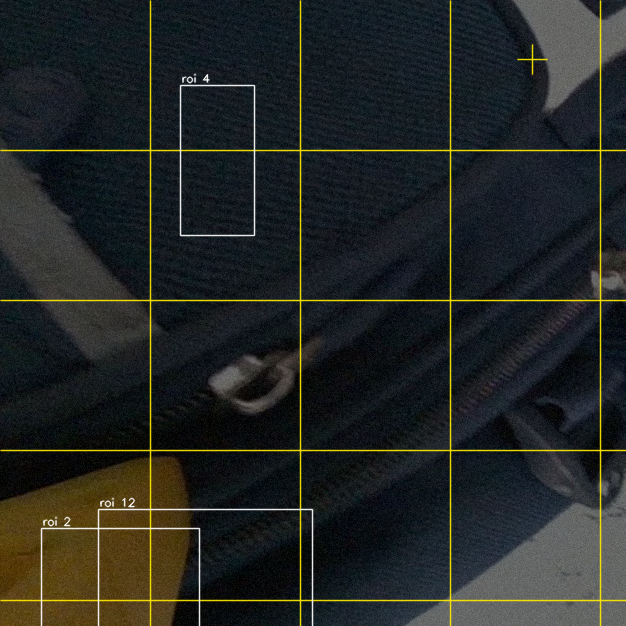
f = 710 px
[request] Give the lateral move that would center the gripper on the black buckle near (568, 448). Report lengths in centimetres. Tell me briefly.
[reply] 3.5 cm right or so.
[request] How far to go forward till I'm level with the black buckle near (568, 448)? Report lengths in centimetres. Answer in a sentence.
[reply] I'd say 5.1 cm.
